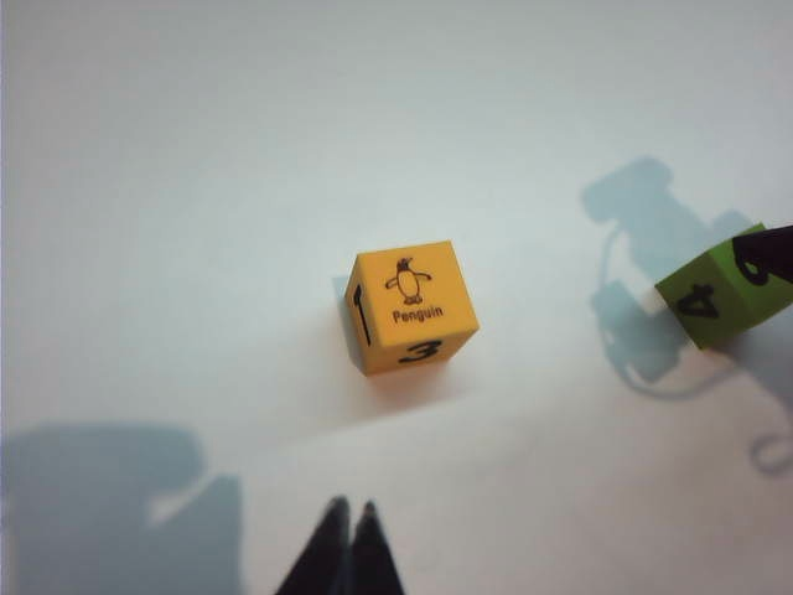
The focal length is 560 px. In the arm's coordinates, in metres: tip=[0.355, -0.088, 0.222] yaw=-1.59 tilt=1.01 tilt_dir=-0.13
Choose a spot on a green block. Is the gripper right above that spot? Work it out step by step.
Green block: pixel (731, 285)
Spot straight below the gripper: (304, 575)
Error right in the picture ≈ 0.225 m
Error up in the picture ≈ 0.155 m
Picture right, in the arm's axes = (cos(yaw), sin(yaw)) = (cos(-1.59), sin(-1.59)) = (-0.019, -1.000)
Picture up, in the arm's axes = (-sin(yaw), cos(yaw)) = (1.000, -0.019)
Move = error right × picture right + error up × picture up = 0.225 × (-0.019, -1.000) + 0.155 × (1.000, -0.019) = (0.151, -0.228) m
Goal = tip + move = (0.355, -0.088) + (0.151, -0.228) = (0.506, -0.316) m
Length of the move = √(0.151² + (-0.228)²) = 0.273 m
Lined up (within 0.02 m)? 0.273 ≥ 0.02, so no
